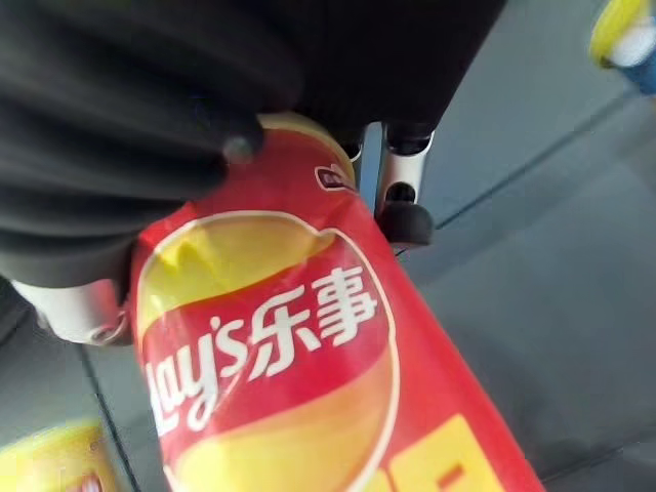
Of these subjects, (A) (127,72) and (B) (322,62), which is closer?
(A) (127,72)

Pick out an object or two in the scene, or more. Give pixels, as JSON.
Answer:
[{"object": "red can", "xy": [298, 380]}]

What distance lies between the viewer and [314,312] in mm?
63

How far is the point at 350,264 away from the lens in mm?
66

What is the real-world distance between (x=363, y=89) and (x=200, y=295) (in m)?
0.060

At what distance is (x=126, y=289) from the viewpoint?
3.14 inches

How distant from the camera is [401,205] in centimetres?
12.3

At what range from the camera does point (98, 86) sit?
0.135ft

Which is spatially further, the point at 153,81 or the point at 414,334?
the point at 414,334

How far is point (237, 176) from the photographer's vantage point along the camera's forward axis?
0.069 metres

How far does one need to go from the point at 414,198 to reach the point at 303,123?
6.8cm

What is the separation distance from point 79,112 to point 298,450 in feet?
0.203

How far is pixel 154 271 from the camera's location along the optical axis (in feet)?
0.228

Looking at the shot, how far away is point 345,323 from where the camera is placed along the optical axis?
0.206 feet

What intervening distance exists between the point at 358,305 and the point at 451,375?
23 millimetres

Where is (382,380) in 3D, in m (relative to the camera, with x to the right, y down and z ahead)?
(0.013, 0.022, 0.060)

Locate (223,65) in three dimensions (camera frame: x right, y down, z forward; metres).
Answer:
(-0.013, -0.030, 0.049)

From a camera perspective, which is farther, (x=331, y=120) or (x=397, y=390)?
(x=331, y=120)
